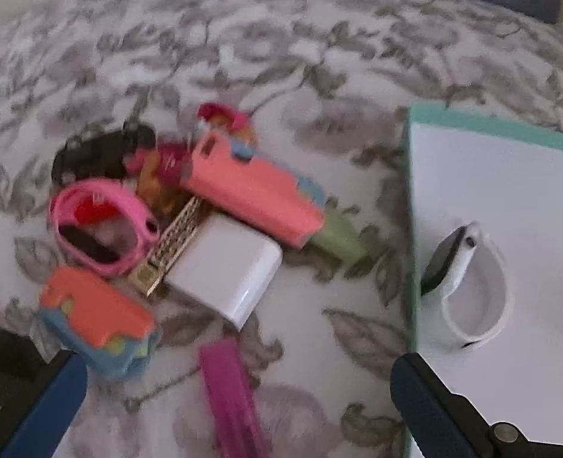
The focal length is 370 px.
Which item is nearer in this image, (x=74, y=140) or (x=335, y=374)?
(x=335, y=374)

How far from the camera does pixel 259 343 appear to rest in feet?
0.572

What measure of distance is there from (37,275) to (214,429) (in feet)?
0.487

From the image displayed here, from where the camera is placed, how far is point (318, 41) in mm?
286

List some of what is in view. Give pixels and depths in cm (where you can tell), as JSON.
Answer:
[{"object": "white smartwatch", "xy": [470, 285], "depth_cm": 17.8}, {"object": "black toy car", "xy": [101, 151], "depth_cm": 21.1}, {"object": "magenta lighter", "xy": [238, 422], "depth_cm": 14.8}, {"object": "coral-and-blue case", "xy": [98, 324], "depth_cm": 16.0}, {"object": "pink watch band", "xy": [101, 229]}, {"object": "white charger block", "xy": [226, 273], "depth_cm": 16.5}]

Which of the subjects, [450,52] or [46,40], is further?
[46,40]

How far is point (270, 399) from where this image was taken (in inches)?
6.33

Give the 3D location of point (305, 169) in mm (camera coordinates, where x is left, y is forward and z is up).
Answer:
(-15, 222, 36)

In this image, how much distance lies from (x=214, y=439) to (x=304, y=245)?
0.111 metres

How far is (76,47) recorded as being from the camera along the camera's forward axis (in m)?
0.327

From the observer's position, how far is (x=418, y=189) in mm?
209

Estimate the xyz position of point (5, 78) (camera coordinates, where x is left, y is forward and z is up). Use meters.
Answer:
(0.325, 0.322, 0.190)

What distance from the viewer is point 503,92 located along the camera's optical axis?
0.832ft

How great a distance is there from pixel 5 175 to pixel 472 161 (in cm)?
35.7

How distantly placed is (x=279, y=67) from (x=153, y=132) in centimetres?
11.7

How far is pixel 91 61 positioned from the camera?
1.005ft

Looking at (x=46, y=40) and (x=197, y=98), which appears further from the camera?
(x=46, y=40)

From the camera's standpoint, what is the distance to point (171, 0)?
35.3 centimetres
